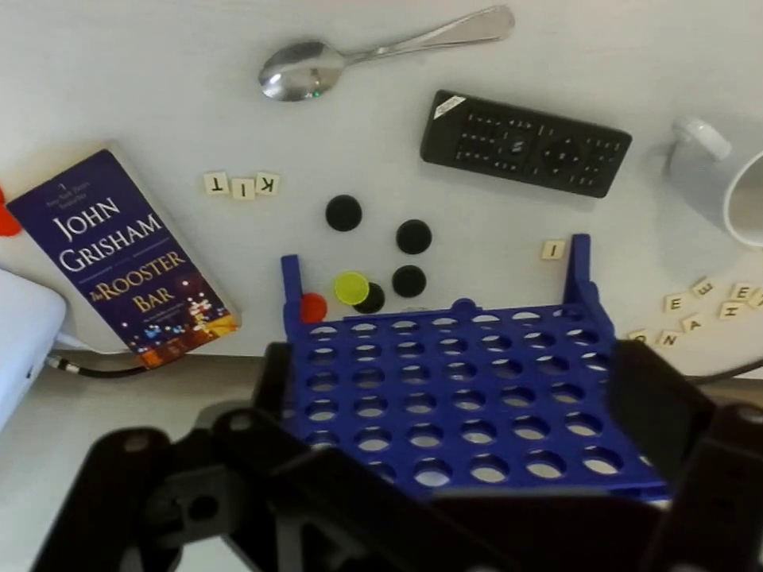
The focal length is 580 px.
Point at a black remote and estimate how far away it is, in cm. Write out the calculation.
Position in the image: (489, 137)
Edge pixels: (427, 124), (618, 167)
Apparent size = √((618 − 427)² + (167 − 124)²) = 196 px
Physical size ≈ 16.2 cm
Distance from the camera = focal length × physical size / apparent size = 580 × 16.2 / 196 = 47.9 cm
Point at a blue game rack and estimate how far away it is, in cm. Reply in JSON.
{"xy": [454, 394], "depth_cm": 41.9}
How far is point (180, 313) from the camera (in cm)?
52.9
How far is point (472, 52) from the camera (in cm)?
44.1
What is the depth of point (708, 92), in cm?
46.1
